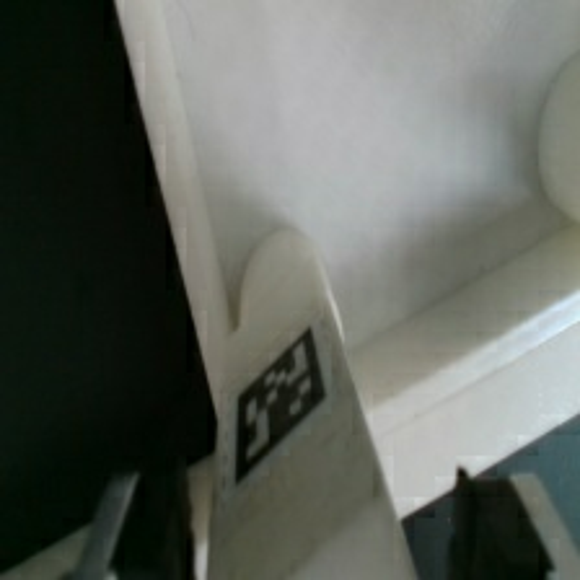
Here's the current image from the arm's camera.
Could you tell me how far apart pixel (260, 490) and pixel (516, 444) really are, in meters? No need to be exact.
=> 0.11 meters
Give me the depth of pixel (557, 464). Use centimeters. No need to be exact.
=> 19 centimeters
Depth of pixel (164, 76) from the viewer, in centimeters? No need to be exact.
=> 11 centimeters
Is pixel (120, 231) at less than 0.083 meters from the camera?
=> no
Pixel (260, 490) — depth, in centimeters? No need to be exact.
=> 8 centimeters
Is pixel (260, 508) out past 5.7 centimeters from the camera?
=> yes
